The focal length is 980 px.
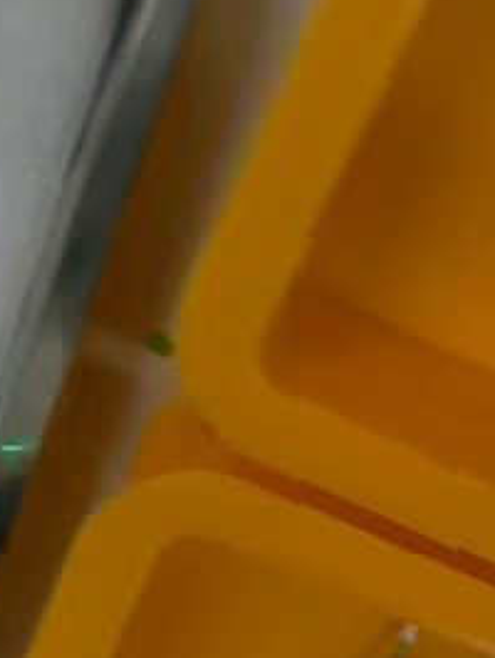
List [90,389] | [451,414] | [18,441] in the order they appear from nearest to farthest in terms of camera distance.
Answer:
[451,414], [18,441], [90,389]

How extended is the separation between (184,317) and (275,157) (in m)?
0.033

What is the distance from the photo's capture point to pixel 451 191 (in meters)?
0.233

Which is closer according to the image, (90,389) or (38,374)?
(38,374)

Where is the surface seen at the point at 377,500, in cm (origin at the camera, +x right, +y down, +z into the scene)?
(2.5, 3.4, 18.8)

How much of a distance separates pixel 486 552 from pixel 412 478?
0.022 meters

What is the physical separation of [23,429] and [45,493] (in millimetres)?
38

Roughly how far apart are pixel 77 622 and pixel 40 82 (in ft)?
0.394

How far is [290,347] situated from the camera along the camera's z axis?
0.677ft

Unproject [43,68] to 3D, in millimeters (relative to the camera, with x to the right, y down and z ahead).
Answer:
(-46, -59, 224)

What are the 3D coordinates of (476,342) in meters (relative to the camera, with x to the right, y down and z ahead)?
(0.057, 0.004, 0.243)

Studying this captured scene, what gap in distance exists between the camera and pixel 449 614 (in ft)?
0.639

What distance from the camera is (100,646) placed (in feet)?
0.665

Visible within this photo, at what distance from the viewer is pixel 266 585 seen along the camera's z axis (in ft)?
0.879

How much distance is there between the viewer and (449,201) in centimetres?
23.4

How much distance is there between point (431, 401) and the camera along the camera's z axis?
0.217m

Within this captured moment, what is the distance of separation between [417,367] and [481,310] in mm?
23

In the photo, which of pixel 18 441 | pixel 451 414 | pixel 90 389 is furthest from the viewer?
pixel 90 389

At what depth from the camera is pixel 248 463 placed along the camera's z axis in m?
0.198

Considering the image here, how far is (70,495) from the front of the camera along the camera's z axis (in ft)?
0.876
